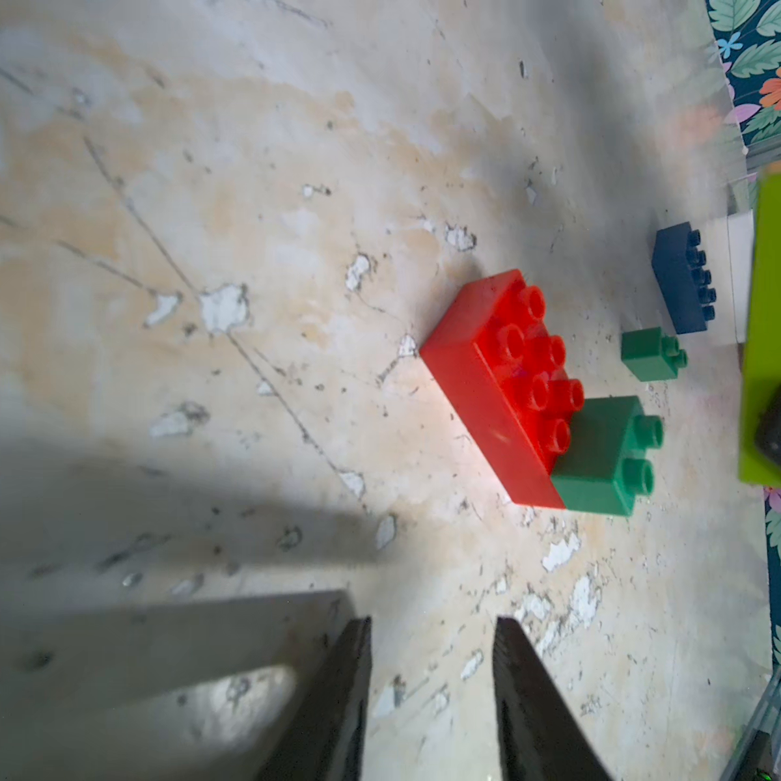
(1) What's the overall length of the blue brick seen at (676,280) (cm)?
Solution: approx. 7.2 centimeters
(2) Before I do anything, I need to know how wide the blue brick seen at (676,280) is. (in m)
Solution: approx. 0.034 meters
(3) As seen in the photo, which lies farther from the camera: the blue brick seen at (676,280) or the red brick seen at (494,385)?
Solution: the blue brick
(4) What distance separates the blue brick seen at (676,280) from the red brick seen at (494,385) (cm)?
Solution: approx. 22.8 centimeters
